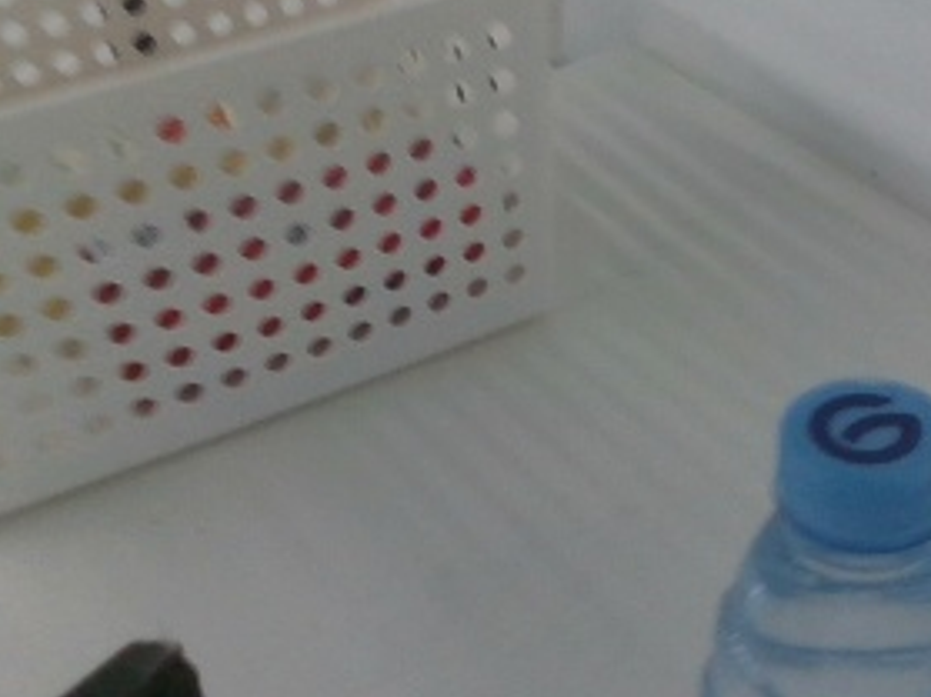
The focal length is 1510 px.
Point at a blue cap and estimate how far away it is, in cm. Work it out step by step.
Location: (869, 428)
Edges: (867, 381), (867, 551)
Size in pixels = 551 - 381 = 170 px
Real size ≈ 3.0 cm
Distance from the camera = focal length · real size / size in pixels = 1510 · 3.0 / 170 = 26.6 cm
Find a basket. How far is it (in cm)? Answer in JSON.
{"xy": [111, 138], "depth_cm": 42.3}
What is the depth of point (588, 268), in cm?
59.0
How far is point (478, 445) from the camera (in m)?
0.509
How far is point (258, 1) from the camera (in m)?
0.618
